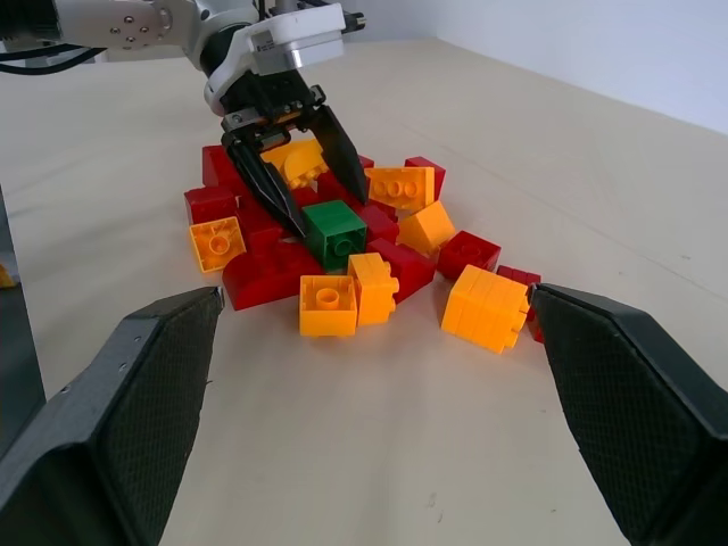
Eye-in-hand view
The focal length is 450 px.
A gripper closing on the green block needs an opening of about 38 millimetres.
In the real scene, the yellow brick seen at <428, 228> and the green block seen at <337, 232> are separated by 67 millimetres, point to point.
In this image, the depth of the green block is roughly 280 millimetres.
